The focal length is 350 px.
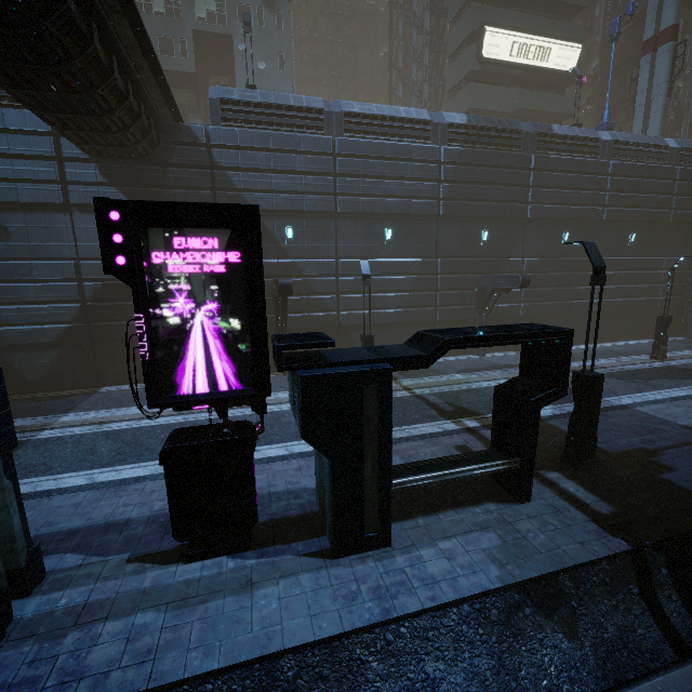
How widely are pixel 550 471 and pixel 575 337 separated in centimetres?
1914

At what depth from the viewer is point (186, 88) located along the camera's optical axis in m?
28.5

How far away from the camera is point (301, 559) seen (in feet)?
20.2

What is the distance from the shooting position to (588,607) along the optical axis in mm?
5723

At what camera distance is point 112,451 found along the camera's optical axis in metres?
10.3

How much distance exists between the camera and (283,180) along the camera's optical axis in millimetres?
17109

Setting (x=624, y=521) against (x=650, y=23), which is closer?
(x=624, y=521)

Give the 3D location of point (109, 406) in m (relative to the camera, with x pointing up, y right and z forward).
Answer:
(-2.45, -9.63, 14.10)

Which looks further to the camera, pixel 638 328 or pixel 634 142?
pixel 638 328

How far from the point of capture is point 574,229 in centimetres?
2244

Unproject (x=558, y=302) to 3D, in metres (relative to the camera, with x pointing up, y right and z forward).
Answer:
(2.90, 14.08, 22.92)

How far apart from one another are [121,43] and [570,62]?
39.1m

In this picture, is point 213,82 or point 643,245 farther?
point 213,82

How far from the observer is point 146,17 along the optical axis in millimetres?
25828

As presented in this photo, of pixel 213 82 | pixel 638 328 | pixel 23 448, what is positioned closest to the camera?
pixel 23 448

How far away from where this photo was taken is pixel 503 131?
20.3 metres

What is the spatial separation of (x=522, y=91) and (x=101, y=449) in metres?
41.6

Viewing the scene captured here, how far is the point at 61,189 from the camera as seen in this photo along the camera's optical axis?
585 inches

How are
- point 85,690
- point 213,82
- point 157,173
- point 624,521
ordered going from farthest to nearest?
point 213,82 > point 157,173 > point 624,521 > point 85,690

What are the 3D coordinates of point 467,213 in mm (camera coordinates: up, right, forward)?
(7662, 7037, 20016)

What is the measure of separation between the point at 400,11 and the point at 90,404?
47.8 m

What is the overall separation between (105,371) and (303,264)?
432 inches

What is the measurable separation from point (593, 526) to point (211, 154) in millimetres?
19170
